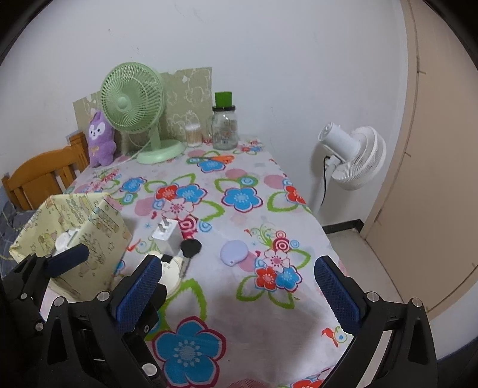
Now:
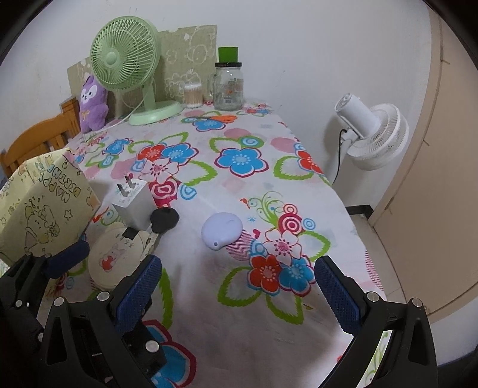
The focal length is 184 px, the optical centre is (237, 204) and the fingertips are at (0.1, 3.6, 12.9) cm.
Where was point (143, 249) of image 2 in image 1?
[180, 270]
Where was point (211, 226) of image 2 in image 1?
[226, 250]
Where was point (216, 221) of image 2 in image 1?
[229, 246]
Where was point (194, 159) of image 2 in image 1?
[205, 199]
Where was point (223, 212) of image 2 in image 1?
[233, 240]
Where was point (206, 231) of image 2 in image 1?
[223, 254]
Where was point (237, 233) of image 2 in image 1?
[244, 254]
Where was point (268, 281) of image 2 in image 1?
[268, 283]
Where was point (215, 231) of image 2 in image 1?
[230, 253]
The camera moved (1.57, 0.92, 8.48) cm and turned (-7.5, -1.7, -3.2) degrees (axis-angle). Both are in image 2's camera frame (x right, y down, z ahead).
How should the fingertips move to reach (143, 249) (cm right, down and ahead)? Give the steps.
Same point in image 1: (180, 270)
Lens distortion: too large to triangulate
Estimated depth ≈ 15.9 cm
Right of the camera ≈ -9.1 cm
Down from the camera ≈ 4.4 cm
Offset = (right, down, depth) - fingertips = (-9.1, 4.4, 15.9) - (0.1, 3.6, 12.9) = (-9.2, 0.8, 3.0) cm
Would the fingertips close on that exact spot? no
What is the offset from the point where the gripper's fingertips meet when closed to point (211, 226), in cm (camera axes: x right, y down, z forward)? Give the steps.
Same point in image 1: (226, 250)
Lens distortion: small
With the camera's turn undone = (226, 250) rotated by (7.5, 1.7, 3.2) degrees = (230, 225)
Shift in x = 230 - 211 = 19 px
Pixels from centre = 230 - 237 = -7 px
Depth = (focal length · move right - pixels from centre · move ahead) / shift = (184 · 1.57 - (-7) · 8.48) / 19 = (288.88 - (-59.36)) / 19 = 348.24 / 19 = 18.3 cm
Right of the camera = (x - centre x) · depth / focal length = (211 - 237) · 18.3 / 184 = -2.6 cm
Down from the camera = (y - centre y) · depth / focal length = (226 - 204) · 18.3 / 184 = 2.2 cm
Offset = (right, down, depth) - fingertips = (-2.6, 2.2, 18.3) - (0.1, 3.6, 12.9) = (-2.7, -1.4, 5.4) cm
Would the fingertips close on that exact spot? no
